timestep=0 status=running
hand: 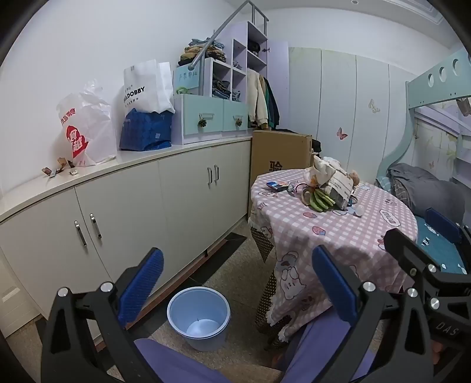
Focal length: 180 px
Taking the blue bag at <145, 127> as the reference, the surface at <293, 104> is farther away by 957 mm.
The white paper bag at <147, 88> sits 716 mm from the camera.
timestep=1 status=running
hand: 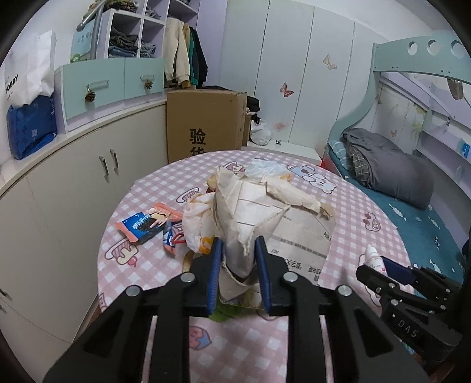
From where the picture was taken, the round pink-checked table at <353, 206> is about 341 mm away.
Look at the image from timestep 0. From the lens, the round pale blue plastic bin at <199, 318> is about 750 mm away.
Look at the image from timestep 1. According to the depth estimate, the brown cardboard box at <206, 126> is 982 mm from the camera.
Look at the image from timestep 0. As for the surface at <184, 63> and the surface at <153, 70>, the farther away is the surface at <184, 63>.
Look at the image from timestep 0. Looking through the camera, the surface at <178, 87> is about 1107 mm away.
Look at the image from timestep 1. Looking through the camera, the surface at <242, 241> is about 112 mm away.
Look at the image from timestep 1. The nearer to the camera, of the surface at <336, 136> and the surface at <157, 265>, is the surface at <157, 265>.
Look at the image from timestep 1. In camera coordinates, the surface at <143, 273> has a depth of 183 mm.
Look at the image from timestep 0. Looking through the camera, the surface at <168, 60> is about 993 mm away.
